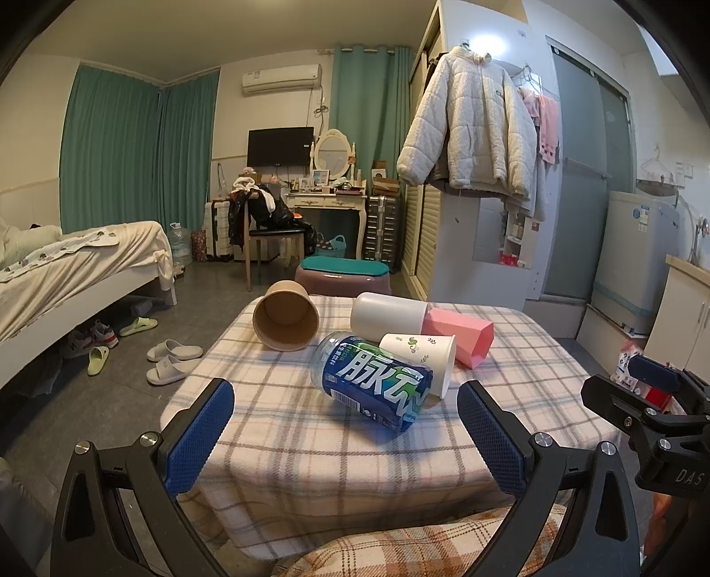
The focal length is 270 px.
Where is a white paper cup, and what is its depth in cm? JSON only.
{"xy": [376, 315], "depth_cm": 36.4}
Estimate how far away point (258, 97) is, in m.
2.349
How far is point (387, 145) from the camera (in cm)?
246.1
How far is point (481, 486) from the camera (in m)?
0.193
